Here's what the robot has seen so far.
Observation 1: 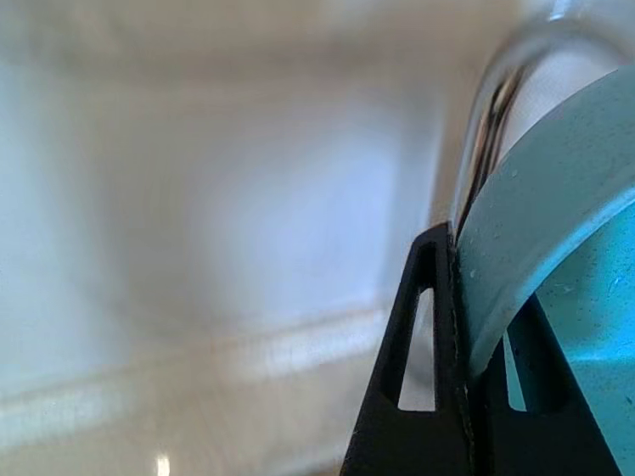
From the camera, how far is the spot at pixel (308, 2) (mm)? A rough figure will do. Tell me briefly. The spot at pixel (308, 2) sits 343 mm from the camera.
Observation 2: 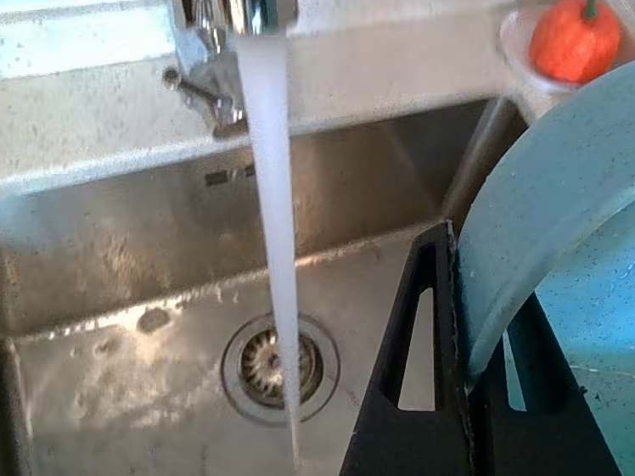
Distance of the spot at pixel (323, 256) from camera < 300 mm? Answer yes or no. no
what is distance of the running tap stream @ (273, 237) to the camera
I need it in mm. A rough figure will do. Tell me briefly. From where the picture was taken, the running tap stream @ (273, 237) is about 226 mm away.
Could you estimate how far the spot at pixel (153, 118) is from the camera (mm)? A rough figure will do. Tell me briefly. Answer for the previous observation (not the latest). The spot at pixel (153, 118) is at a depth of 353 mm.
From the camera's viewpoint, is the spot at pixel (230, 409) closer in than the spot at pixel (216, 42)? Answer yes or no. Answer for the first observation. no
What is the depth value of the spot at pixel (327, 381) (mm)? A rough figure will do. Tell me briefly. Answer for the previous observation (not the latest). The depth of the spot at pixel (327, 381) is 465 mm.
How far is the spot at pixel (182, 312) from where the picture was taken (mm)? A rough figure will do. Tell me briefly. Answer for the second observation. Seen from the camera, the spot at pixel (182, 312) lies at a depth of 578 mm.
